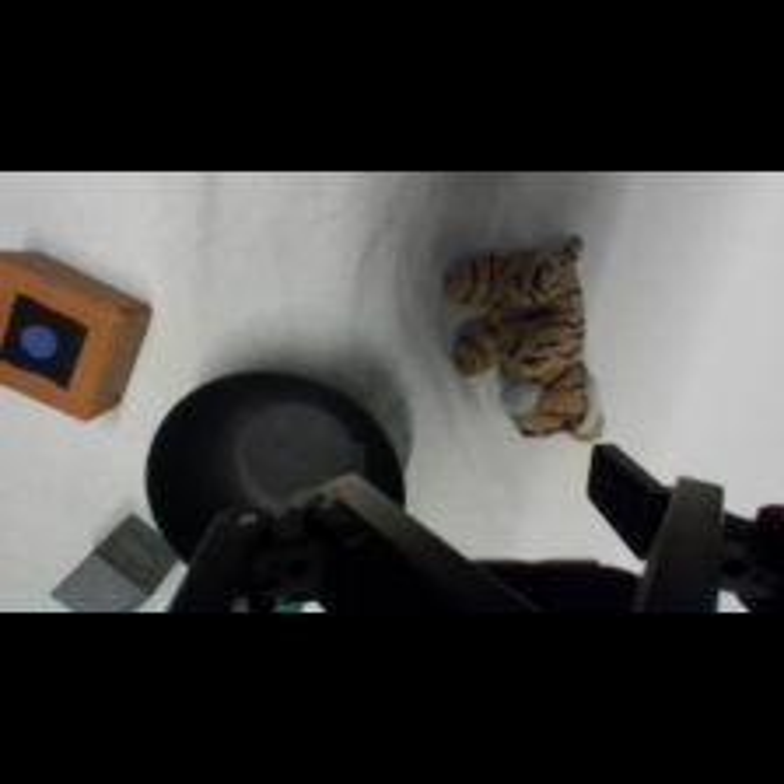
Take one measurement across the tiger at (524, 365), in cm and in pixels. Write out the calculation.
Actual size ≈ 12.4 cm
Edge pixels: (511, 253), (532, 434)
Size in pixels = √((532 − 511)² + (434 − 253)²) = 182 px
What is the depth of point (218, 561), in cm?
8.8
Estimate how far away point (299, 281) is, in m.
0.31
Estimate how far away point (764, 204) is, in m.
0.29
